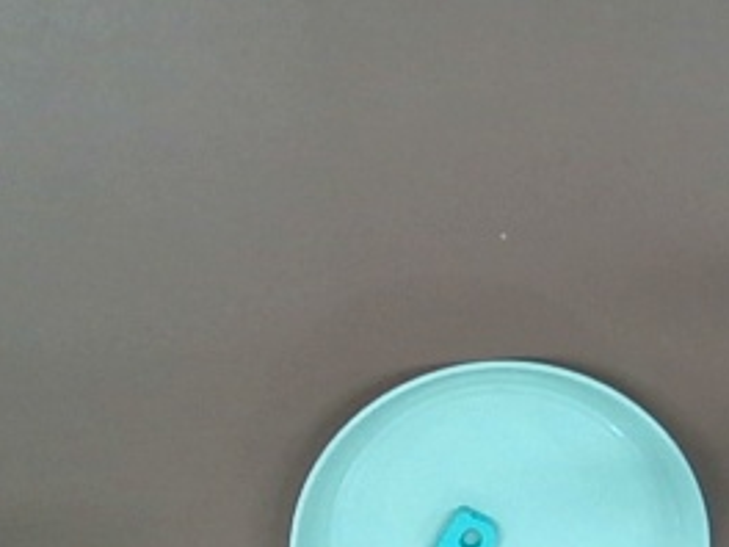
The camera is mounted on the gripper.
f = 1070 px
<question>how far apart point (357, 274) and the green plate at (387, 479)
If something is missing from the image, reply n/a.</question>
<answer>It's about 9.7 cm.</answer>
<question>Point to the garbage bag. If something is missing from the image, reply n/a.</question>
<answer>n/a</answer>
